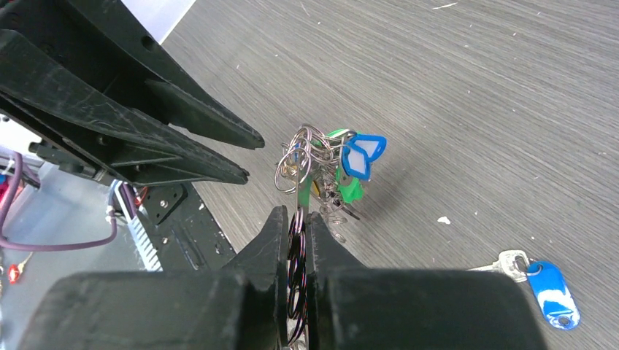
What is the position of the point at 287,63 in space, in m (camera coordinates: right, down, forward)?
(-0.024, -0.159, 0.434)

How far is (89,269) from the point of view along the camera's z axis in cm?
50.2

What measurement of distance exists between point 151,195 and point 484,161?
44.3 cm

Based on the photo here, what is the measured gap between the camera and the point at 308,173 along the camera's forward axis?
0.518 feet

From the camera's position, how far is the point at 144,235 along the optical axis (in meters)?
0.466

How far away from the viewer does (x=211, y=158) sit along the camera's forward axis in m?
0.172

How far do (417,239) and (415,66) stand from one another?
0.617 feet

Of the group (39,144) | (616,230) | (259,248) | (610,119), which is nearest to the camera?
(259,248)

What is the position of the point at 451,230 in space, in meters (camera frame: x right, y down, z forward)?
(0.131, 0.046, 0.283)

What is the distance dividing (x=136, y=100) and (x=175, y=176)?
1.92 inches

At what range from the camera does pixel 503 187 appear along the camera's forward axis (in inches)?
10.77

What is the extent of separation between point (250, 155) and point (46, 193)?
514 millimetres

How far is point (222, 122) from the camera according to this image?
0.585 feet

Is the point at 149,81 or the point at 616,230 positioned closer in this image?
the point at 149,81

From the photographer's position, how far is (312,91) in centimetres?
40.0

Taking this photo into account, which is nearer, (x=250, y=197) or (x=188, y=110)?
(x=188, y=110)

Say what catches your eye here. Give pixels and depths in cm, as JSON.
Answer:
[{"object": "blue tag", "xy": [551, 284], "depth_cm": 23.6}]

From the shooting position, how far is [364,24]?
1.289 feet
